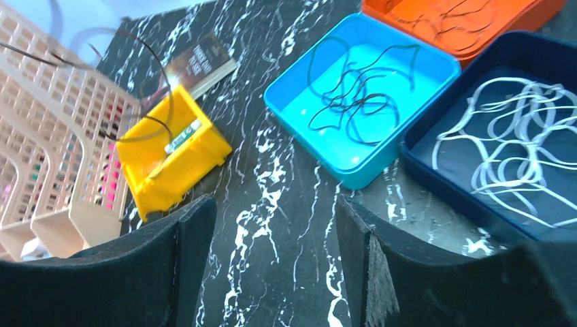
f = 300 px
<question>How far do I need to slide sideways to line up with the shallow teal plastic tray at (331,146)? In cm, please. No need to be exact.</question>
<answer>My estimate is 6cm to the right.</answer>
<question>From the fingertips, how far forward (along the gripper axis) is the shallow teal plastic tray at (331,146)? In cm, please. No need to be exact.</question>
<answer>I'd say 16cm.</answer>
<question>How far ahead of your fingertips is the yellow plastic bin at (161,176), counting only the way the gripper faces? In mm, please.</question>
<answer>About 155mm, forward only.</answer>
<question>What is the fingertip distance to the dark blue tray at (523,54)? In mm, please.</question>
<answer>Distance is 301mm.</answer>
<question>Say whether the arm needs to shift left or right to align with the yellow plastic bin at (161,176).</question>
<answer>The answer is left.</answer>
